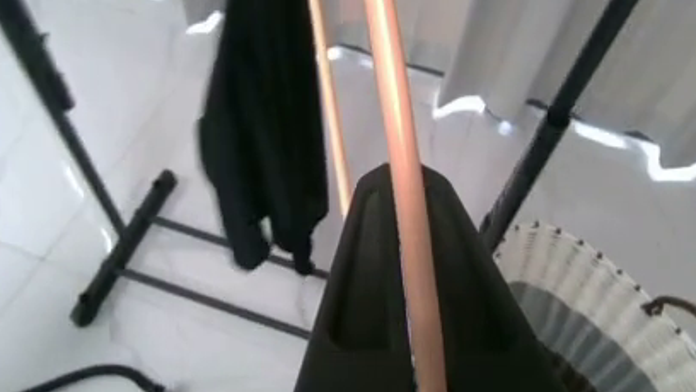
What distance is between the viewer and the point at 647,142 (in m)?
1.471

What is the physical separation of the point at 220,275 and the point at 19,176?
559 millimetres

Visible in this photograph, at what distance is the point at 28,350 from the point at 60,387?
0.109 meters

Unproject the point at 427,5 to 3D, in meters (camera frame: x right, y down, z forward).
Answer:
(0.205, -0.490, 1.416)

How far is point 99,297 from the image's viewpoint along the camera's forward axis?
1166 millimetres

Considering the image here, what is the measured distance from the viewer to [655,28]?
3.960 ft

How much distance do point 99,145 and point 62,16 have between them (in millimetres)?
479

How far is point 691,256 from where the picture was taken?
4.356ft

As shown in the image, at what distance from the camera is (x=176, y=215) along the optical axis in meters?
1.301

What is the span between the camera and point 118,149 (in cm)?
139.1

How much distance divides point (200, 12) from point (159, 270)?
77.2cm

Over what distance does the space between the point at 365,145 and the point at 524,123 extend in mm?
433

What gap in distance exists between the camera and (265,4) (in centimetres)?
56.1

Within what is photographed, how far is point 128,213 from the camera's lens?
1.300m

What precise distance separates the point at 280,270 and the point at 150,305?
285 millimetres

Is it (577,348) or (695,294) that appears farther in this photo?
(695,294)

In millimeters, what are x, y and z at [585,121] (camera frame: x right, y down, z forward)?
(648, -202, 1493)

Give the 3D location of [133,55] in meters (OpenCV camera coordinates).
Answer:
(-0.593, -0.392, 1.532)

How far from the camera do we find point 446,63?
1545mm

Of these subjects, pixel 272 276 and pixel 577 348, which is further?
pixel 272 276

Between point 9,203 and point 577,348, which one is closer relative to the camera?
point 577,348
